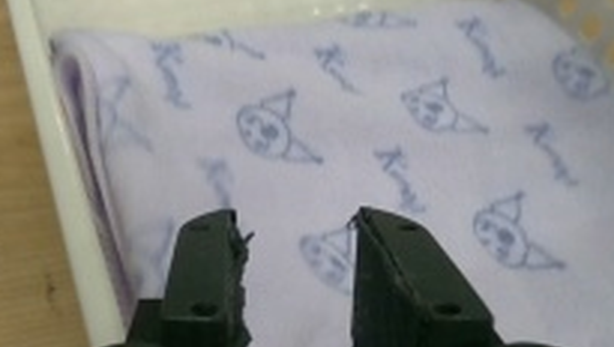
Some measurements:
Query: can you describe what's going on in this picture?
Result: a black two-fingered gripper is held over a folded, pale lavender cloth printed with blue cartoon animal faces and lettering. the cloth is lying in a white container, and there's a wood-look surface along the left side.
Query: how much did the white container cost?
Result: can't tell from the photo
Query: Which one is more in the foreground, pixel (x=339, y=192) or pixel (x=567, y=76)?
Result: pixel (x=339, y=192)
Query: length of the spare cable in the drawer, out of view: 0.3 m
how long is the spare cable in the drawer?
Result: 0.3 m
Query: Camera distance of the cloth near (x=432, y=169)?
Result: 21cm
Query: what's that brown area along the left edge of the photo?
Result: a wood-look surface
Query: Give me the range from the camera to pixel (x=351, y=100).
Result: 22cm
